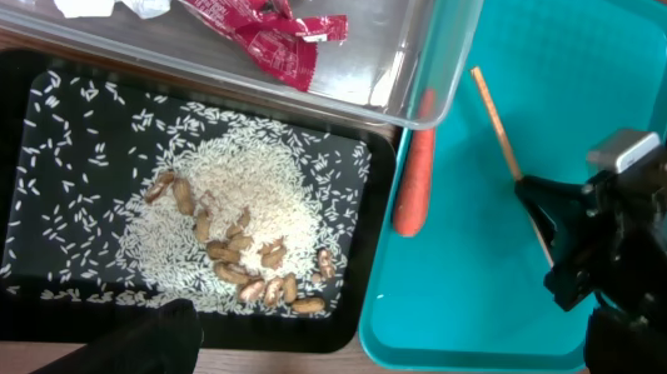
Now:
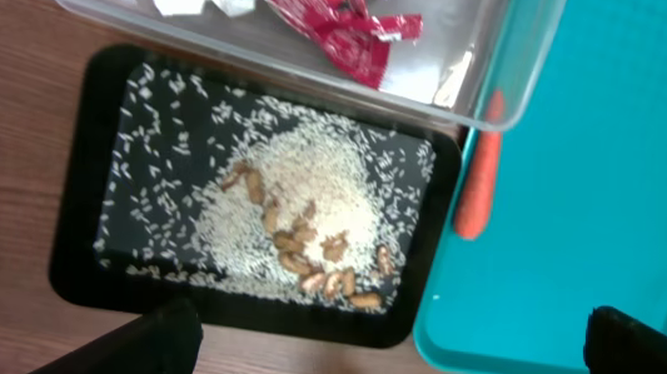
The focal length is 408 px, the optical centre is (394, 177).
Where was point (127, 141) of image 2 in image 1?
[33, 156]
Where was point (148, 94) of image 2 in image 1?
[55, 103]
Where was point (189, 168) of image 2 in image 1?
[109, 180]
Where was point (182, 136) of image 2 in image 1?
[98, 148]
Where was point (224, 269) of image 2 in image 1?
[155, 285]
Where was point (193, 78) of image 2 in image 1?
[107, 84]
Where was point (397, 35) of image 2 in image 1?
[323, 36]
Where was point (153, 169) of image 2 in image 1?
[66, 184]
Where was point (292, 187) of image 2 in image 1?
[224, 194]
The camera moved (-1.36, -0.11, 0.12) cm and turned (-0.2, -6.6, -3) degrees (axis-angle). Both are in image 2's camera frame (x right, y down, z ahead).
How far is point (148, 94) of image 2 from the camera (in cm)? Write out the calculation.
Match in image 1: (55, 103)
Lens distortion: small
Corrected for the turn = (55, 103) rotated by (0.2, 6.6, 3) degrees = (131, 93)
Parallax in x = 131 - 148 = -17 px
Pixels from centre = 131 - 394 = -263 px
Depth = (focal length × move right - pixels from centre × move ahead) / parallax = (408 × (-1.36) - (-263) × 0.12) / (-17) = (-554.88 - (-31.56)) / (-17) = -523.32 / (-17) = 30.8 cm
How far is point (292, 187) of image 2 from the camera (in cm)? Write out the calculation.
Match in image 1: (224, 194)
Lens distortion: small
Corrected for the turn = (224, 194) rotated by (0.2, 6.6, 3) degrees = (276, 185)
Parallax in x = 276 - 292 = -16 px
Pixels from centre = 276 - 394 = -118 px
Depth = (focal length × move right - pixels from centre × move ahead) / parallax = (408 × (-1.36) - (-118) × 0.12) / (-16) = (-554.88 - (-14.16)) / (-16) = -540.72 / (-16) = 33.8 cm
